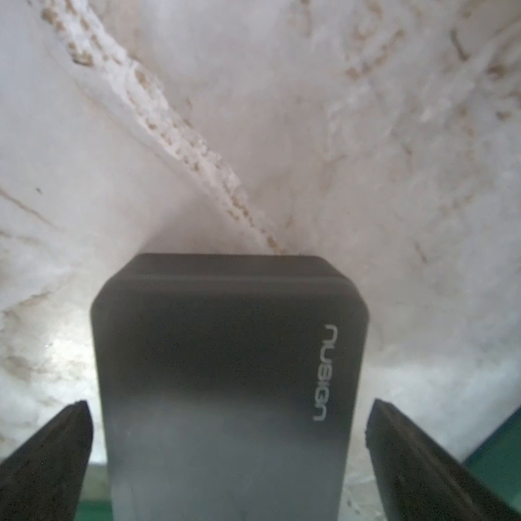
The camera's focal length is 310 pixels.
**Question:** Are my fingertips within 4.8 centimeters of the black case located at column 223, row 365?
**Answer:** yes

